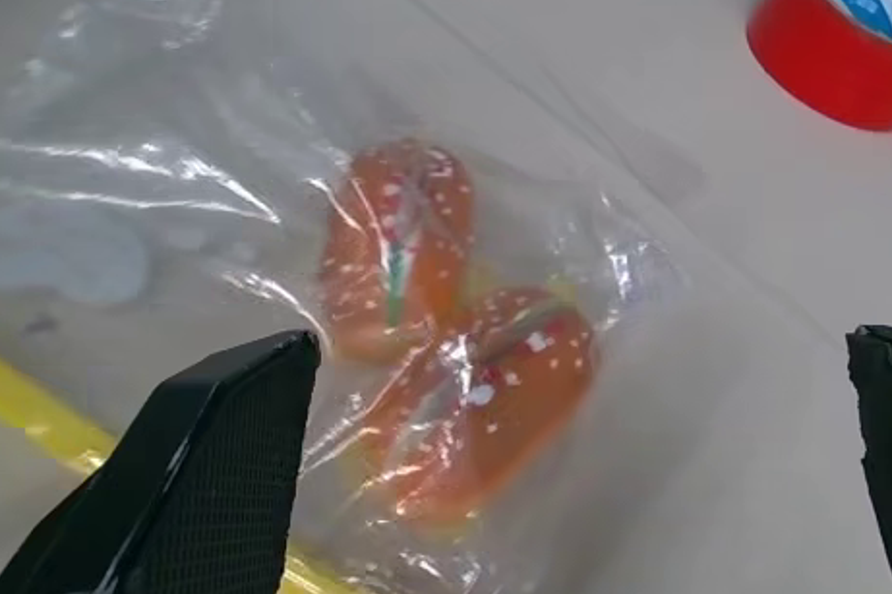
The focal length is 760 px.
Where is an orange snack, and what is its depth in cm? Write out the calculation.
Position in the image: (401, 213)
Edges: (328, 239), (465, 263)
Apparent span = sqrt((465 - 328)^2 + (263 - 239)^2) = 139 px
True span ≈ 4.4 cm
Depth = focal length * true span / apparent span = 760 * 4.4 / 139 = 24.1 cm
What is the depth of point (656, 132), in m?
0.359
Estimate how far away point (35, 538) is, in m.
0.060
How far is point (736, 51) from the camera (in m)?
0.435
